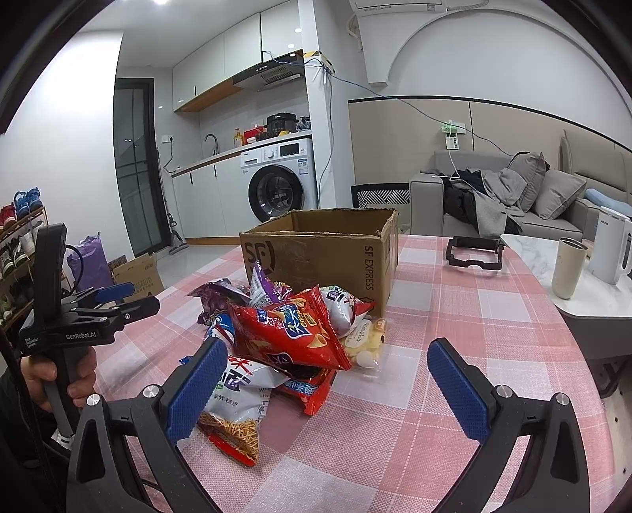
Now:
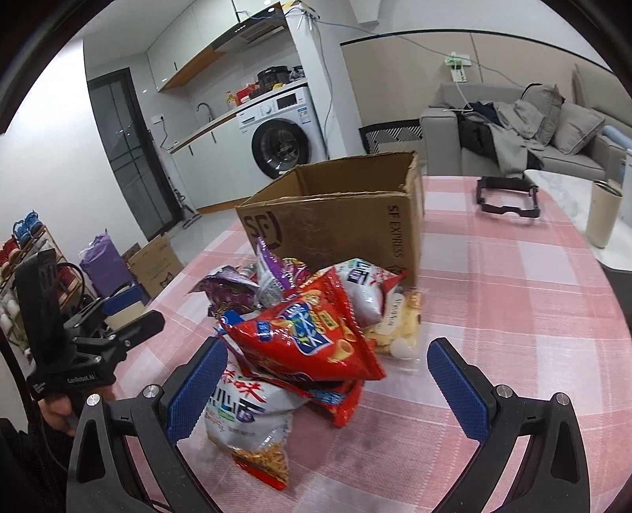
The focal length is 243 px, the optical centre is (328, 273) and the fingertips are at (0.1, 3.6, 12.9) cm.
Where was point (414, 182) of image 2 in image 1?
[389, 232]
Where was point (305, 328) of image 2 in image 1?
[292, 319]
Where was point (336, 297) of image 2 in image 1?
[317, 307]
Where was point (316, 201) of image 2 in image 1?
[309, 237]
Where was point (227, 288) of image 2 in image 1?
[224, 296]
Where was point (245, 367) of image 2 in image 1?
[237, 351]
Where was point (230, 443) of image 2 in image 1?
[213, 410]
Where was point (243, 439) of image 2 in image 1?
[225, 407]
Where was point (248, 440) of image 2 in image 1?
[229, 409]
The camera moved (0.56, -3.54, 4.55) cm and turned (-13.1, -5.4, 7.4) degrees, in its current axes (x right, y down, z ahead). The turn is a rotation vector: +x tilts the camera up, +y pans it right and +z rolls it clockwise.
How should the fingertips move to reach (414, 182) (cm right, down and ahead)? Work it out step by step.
Match in image 1: (389, 232)
Lens distortion: too large to triangulate
Estimated depth ≈ 21.7 cm
Right of the camera ≈ 8.5 cm
Down from the camera ≈ -9.0 cm
Offset = (right, down, depth) − fingertips = (8.5, -9.0, 21.7) − (0.1, 3.6, 12.9) = (8.4, -12.6, 8.8) cm
Between the fingers? no
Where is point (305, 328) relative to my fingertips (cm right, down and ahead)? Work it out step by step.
Match in image 1: (292, 319)
Lens distortion: small
Without the rotation = (292, 319) rotated by (13.1, 5.4, -7.4) degrees = (318, 266)
Parallax in y = 266 − 328 = -62 px
Pixels from centre = 266 − 273 = -7 px
Depth = (focal length × move down − pixels from centre × move ahead) ÷ parallax = (243 × (-3.54) − (-7) × 4.55) ÷ (-62) = (-860.22 − (-31.85)) ÷ (-62) = -828.37 ÷ (-62) = 13.4 cm
Right of the camera = (x − centre x) × depth ÷ focal length = (305 − 328) × 13.4 ÷ 243 = -1.3 cm
Down from the camera = (y − centre y) × depth ÷ focal length = (328 − 273) × 13.4 ÷ 243 = 3.0 cm
Offset = (right, down, depth) − fingertips = (-1.3, 3.0, 13.4) − (0.1, 3.6, 12.9) = (-1.4, -0.6, 0.5) cm
Between the fingers? maybe
